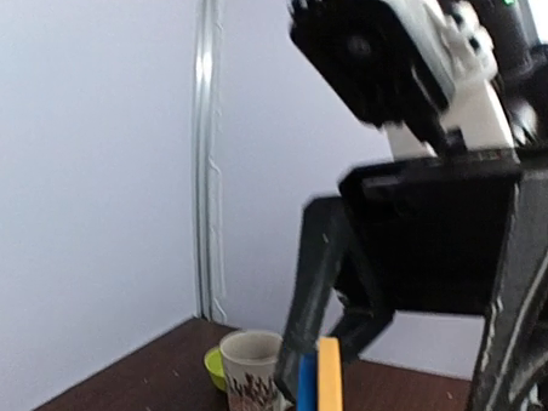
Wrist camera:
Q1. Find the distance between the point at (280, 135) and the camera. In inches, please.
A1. 33.1 in

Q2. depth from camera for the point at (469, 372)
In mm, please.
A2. 654 mm

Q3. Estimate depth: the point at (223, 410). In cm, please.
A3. 58.2 cm

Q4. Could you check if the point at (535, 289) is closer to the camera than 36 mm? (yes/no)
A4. no

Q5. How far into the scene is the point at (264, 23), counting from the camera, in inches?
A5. 32.5 in

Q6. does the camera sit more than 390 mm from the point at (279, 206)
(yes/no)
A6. yes

